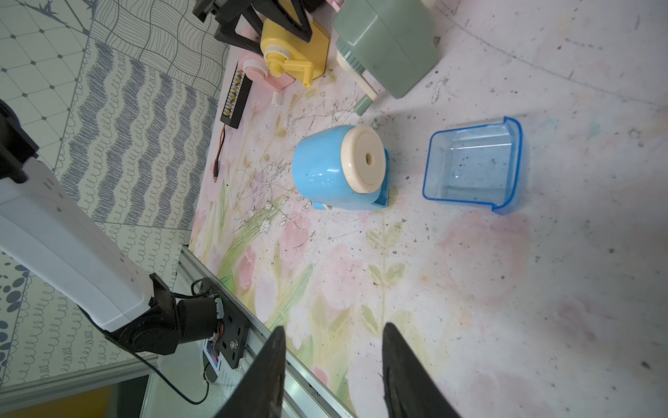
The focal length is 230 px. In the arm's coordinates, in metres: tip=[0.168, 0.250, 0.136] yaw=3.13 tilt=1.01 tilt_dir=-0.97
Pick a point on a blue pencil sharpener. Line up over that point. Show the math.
Blue pencil sharpener: pixel (333, 167)
Going straight down, the gripper lands at: (440, 312)
Offset right in the image ≈ -0.035 m
Offset up in the image ≈ 0.097 m
Image right, in the arm's axes = (cos(yaw), sin(yaw)) = (cos(3.13), sin(3.13)) = (-1.000, 0.012)
Image up, in the arm's axes = (-sin(yaw), cos(yaw)) = (-0.012, -1.000)
Move = offset right × image right + offset up × image up = -0.035 × (-1.000, 0.012) + 0.097 × (-0.012, -1.000) = (0.034, -0.097) m
Target = tip + move = (0.168, 0.250) + (0.034, -0.097) = (0.202, 0.153) m
Distance to move = √(0.034² + (-0.097)²) = 0.103 m
Already lined up (within 0.02 m)? 0.103 ≥ 0.02, so no
